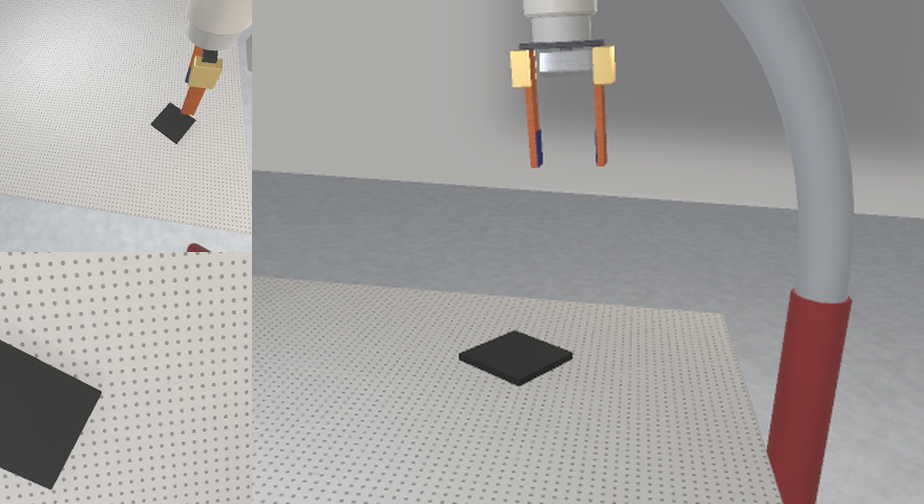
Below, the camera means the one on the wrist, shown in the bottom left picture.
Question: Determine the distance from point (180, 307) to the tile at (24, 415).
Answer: Roughly 15.7 centimetres in a straight line.

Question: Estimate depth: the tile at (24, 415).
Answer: About 31.2 centimetres.

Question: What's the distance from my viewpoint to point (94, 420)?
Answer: Looks like 33.1 centimetres.

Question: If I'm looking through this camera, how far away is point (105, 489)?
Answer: 33.9 centimetres or so.

